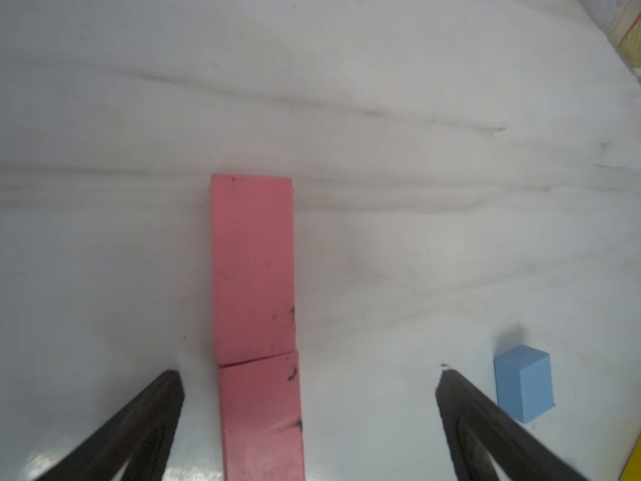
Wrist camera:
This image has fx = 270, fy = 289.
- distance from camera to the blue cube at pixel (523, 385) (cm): 15.6
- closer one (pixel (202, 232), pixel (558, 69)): pixel (202, 232)
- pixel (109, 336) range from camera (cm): 8.8
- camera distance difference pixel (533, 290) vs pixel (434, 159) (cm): 3.7
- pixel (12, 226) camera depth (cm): 7.8
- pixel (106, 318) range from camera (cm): 8.8
